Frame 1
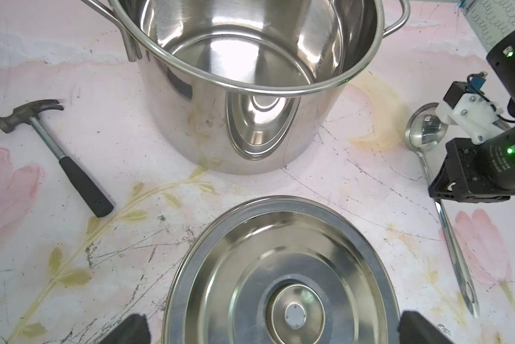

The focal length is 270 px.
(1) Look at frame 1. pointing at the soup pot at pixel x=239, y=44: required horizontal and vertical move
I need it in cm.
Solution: left: 5.4, up: 6.6
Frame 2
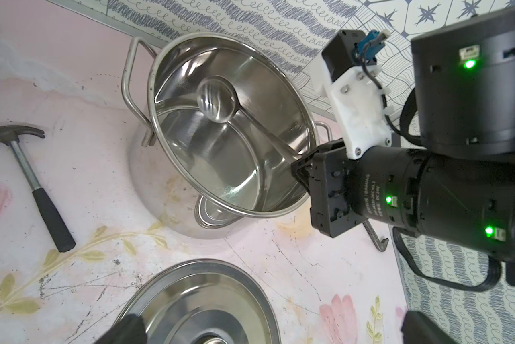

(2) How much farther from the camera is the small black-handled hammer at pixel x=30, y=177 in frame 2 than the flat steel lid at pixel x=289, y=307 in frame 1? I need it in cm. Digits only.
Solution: 5.0
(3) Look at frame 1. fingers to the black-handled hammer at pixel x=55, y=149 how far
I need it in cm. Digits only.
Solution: 34.3
